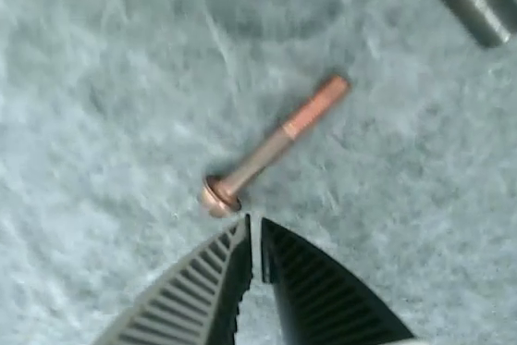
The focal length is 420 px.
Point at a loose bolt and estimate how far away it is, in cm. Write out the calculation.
Pixel: (278, 145)
Edges: (206, 206), (348, 92)
Apparent size = √((348 − 206)² + (206 − 92)²) = 182 px
True size ≈ 7.4 cm
Distance = focal length × true size / apparent size = 420 × 7.4 / 182 = 17.1 cm
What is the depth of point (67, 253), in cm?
19.6
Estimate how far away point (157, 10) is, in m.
0.149
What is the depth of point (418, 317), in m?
0.215
